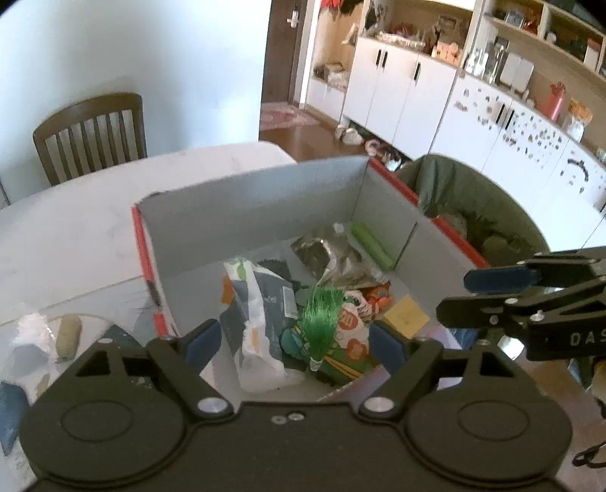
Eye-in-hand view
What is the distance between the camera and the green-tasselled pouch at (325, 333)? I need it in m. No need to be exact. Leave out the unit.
0.21
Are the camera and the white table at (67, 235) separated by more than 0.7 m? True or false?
false
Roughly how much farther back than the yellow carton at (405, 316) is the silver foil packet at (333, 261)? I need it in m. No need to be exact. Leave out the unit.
0.07
